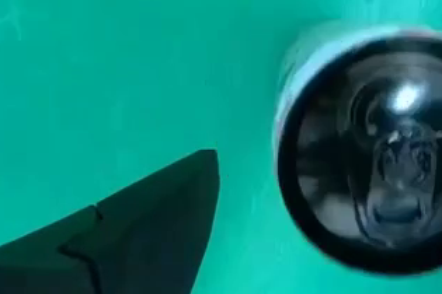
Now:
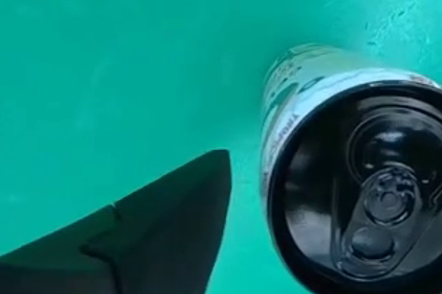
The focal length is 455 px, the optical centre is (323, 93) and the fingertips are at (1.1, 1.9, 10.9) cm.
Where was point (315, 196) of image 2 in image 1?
[327, 170]
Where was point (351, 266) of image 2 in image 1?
[379, 233]
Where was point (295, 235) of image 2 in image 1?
[316, 211]
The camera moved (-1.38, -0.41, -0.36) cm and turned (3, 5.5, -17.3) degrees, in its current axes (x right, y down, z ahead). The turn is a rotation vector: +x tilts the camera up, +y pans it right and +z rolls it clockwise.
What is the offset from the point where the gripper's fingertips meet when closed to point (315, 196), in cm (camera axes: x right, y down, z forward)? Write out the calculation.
In image 1: (327, 170)
Lens distortion: small
Corrected for the turn = (327, 170) rotated by (-3, -5.5, 17.3) degrees = (257, 186)
Disparity in x = 257 - 315 = -58 px
Pixels from centre = 257 - 323 = -66 px
Depth = (focal length × move right - pixels from centre × move ahead) / disparity = (455 × (-1.38) - (-66) × (-0.36)) / (-58) = (-627.9 - 23.76) / (-58) = -651.66 / (-58) = 11.2 cm
Right of the camera = (x - centre x) × depth / focal length = (315 - 323) × 11.2 / 455 = -0.2 cm
Down from the camera = (y - centre y) × depth / focal length = (196 - 93) × 11.2 / 455 = 2.5 cm
From the fingertips = (right, down, depth) - fingertips = (-0.2, 2.5, 11.2) - (1.1, 1.9, 10.9) = (-1.3, 0.6, 0.3) cm
Between the fingers? yes
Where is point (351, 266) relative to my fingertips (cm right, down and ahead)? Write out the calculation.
In image 1: (379, 233)
Lens distortion: small
Corrected for the turn = (379, 233) rotated by (-3, -5.5, 17.3) degrees = (288, 263)
Disparity in x = 288 - 351 = -63 px
Pixels from centre = 288 - 323 = -35 px
Depth = (focal length × move right - pixels from centre × move ahead) / disparity = (455 × (-1.38) - (-35) × (-0.36)) / (-63) = (-627.9 - 12.6) / (-63) = -640.5 / (-63) = 10.2 cm
Right of the camera = (x - centre x) × depth / focal length = (351 - 323) × 10.2 / 455 = 0.6 cm
Down from the camera = (y - centre y) × depth / focal length = (266 - 93) × 10.2 / 455 = 3.9 cm
From the fingertips = (right, down, depth) - fingertips = (0.6, 3.9, 10.2) - (1.1, 1.9, 10.9) = (-0.5, 2.0, -0.7) cm
Between the fingers? maybe
